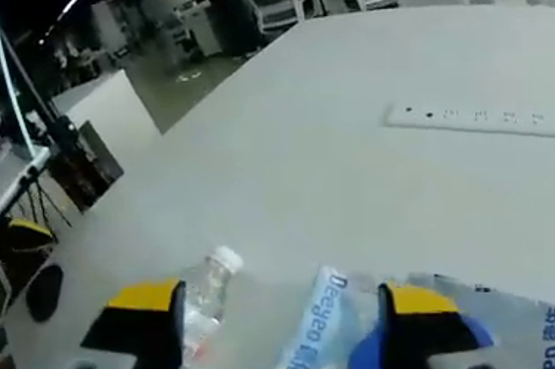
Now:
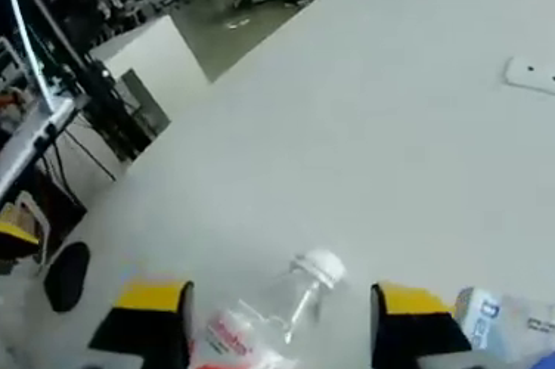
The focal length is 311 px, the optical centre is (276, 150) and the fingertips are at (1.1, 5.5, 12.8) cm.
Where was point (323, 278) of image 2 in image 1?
[227, 265]
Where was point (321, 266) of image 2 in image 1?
[224, 258]
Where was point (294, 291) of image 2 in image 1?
[208, 277]
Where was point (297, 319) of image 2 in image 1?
[209, 293]
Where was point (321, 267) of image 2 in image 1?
[224, 258]
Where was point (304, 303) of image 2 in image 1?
[214, 283]
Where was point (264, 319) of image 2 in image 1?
[191, 302]
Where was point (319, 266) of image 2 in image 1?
[223, 257]
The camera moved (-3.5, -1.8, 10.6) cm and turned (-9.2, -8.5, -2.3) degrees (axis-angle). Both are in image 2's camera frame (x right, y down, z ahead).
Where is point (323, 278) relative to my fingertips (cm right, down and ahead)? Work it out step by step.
Match in image 1: (227, 265)
Lens distortion: small
Without the rotation = (227, 265) rotated by (9.2, 8.5, 2.3) degrees = (271, 209)
Shift in y = 209 - 278 = -69 px
Pixels from centre = 209 - 150 = 59 px
Depth = (focal length × move down - pixels from centre × move ahead) / shift = (311 × (-1.8) - 59 × 10.6) / (-69) = (-559.8 - 625.4) / (-69) = -1185.2 / (-69) = 17.2 cm
Right of the camera ≈ 2.8 cm
Down from the camera ≈ 7.5 cm
Offset = (right, down, depth) - fingertips = (2.8, 7.5, 17.2) - (1.1, 5.5, 12.8) = (1.7, 2.0, 4.4) cm
Would closing now pinch that exact spot? no
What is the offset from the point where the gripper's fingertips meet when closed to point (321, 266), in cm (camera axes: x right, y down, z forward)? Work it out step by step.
Match in image 1: (224, 258)
Lens distortion: small
Without the rotation = (224, 258) rotated by (9.2, 8.5, 2.3) degrees = (269, 202)
Shift in y = 202 - 266 = -64 px
Pixels from centre = 202 - 150 = 52 px
Depth = (focal length × move down - pixels from centre × move ahead) / shift = (311 × (-1.8) - 52 × 10.6) / (-64) = (-559.8 - 551.2) / (-64) = -1111 / (-64) = 17.4 cm
Right of the camera ≈ 2.7 cm
Down from the camera ≈ 6.9 cm
Offset = (right, down, depth) - fingertips = (2.7, 6.9, 17.4) - (1.1, 5.5, 12.8) = (1.6, 1.4, 4.6) cm
Would closing now pinch that exact spot? no
